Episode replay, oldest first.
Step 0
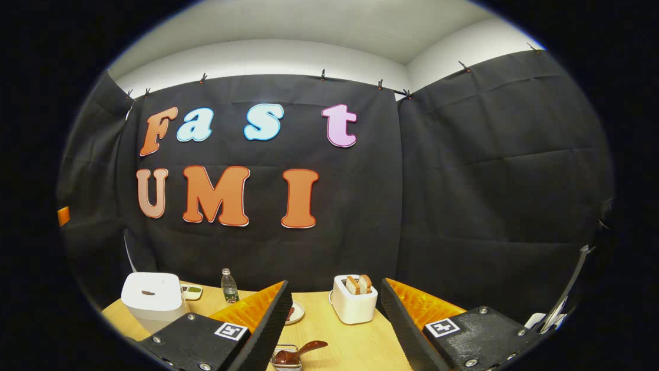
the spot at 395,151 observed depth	38.8 inches
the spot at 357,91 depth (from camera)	39.2 inches
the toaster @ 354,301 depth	19.3 inches
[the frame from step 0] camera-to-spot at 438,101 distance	33.1 inches
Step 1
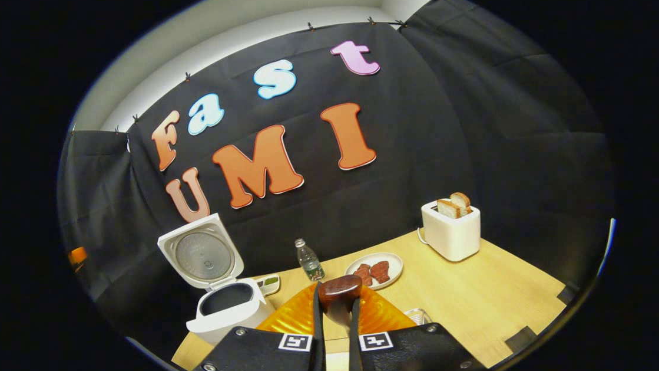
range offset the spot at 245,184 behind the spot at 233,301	13.4 inches
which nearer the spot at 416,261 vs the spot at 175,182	The spot at 416,261
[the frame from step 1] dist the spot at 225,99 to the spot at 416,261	43.0 inches
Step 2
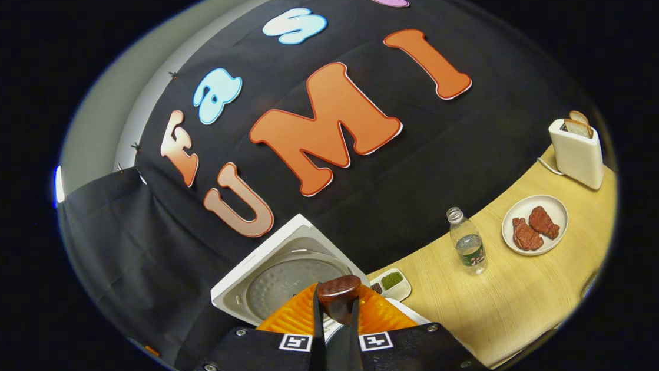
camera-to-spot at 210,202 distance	26.1 inches
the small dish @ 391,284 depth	19.1 inches
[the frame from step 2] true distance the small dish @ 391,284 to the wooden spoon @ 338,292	19.8 inches
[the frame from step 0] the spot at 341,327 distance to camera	18.2 inches
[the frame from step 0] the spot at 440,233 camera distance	28.3 inches
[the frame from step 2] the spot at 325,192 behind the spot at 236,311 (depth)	13.7 inches
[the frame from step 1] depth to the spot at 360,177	29.6 inches
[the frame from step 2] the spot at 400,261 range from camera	22.7 inches
